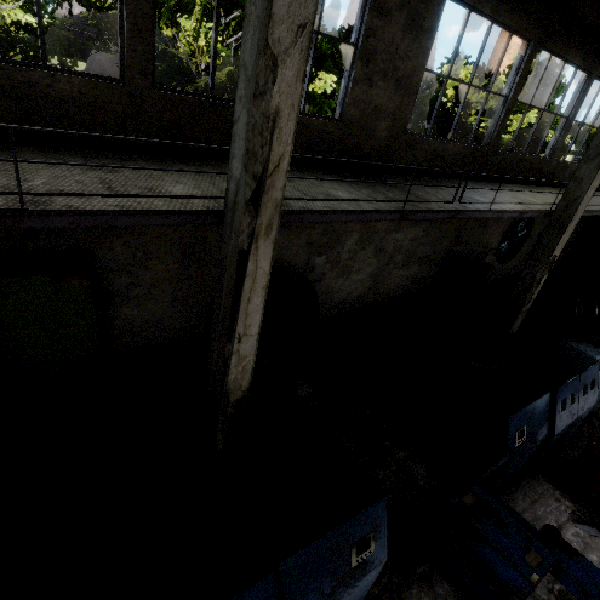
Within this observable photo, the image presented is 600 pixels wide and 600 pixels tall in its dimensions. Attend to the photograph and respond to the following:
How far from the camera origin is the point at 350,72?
24.6 feet

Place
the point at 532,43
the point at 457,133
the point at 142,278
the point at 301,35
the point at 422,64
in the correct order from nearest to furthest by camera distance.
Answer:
1. the point at 301,35
2. the point at 142,278
3. the point at 422,64
4. the point at 532,43
5. the point at 457,133

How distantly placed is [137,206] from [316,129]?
4748 mm

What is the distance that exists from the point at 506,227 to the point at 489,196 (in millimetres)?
5621

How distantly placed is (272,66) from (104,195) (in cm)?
198

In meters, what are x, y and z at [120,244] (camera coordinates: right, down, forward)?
(-3.01, -0.95, 6.55)

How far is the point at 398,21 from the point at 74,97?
19.5 ft

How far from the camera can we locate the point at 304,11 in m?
3.44

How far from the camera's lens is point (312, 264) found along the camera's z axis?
9381 mm

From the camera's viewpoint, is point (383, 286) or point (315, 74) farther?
point (315, 74)

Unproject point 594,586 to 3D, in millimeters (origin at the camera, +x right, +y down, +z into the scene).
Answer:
(3068, 2973, 3977)

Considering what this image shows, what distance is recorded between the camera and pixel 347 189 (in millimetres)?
6844

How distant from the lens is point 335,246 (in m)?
9.55

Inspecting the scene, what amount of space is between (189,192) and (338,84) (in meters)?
23.5

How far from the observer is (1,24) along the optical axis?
9.45 meters

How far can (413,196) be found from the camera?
7.49 m

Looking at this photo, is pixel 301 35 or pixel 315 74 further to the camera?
pixel 315 74

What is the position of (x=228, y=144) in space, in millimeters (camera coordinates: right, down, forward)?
(-1235, -2694, 6760)

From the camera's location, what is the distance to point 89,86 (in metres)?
5.28

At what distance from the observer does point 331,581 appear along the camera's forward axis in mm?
3872

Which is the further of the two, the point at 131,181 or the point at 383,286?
the point at 383,286

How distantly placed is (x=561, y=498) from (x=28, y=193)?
916 centimetres

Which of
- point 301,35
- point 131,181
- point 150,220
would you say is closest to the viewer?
point 301,35
